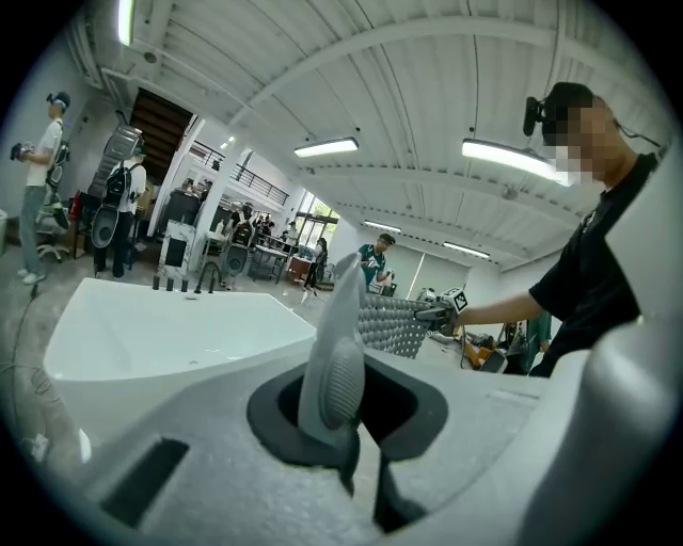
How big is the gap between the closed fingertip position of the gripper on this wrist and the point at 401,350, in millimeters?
458

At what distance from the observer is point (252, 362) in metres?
0.696

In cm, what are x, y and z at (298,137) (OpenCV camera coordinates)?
(-81.9, -250.6, 238.4)

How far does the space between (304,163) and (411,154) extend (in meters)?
2.500

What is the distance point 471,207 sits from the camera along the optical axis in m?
2.530

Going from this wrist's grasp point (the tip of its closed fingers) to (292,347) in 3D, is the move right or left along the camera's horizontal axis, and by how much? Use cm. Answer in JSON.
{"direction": "left", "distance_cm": 33.4}

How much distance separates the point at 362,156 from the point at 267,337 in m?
3.027

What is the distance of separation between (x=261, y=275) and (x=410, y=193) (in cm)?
410.8

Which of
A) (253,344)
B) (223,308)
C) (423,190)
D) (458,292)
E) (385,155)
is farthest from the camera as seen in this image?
(423,190)

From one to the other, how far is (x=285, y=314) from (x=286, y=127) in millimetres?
3061

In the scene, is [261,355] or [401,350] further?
[261,355]

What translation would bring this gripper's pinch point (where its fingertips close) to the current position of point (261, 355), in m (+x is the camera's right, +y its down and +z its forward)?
(-0.439, 0.387, 0.642)

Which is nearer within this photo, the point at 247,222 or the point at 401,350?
the point at 401,350

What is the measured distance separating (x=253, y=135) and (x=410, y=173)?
10.448 feet

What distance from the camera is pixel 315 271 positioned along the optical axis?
15.075 ft

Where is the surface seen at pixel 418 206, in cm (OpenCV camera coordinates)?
(181.2, -160.1, 348.3)

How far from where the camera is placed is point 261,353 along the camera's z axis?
74.4cm

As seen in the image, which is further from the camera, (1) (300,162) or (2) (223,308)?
(1) (300,162)

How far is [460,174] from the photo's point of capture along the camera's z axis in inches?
73.51

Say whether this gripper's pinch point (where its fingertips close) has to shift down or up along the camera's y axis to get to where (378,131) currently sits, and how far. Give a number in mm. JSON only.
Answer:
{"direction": "up", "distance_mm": 2004}

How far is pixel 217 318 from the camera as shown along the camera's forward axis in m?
0.845

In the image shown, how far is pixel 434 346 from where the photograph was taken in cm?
379.3

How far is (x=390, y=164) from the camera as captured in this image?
2.419m

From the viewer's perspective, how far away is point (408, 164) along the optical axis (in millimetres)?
2225

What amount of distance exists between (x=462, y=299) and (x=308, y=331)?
3.468ft

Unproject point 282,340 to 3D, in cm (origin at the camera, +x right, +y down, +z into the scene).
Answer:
(-38.0, 42.5, 93.2)

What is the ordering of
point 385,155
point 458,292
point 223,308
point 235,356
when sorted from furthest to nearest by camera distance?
point 385,155 → point 223,308 → point 235,356 → point 458,292
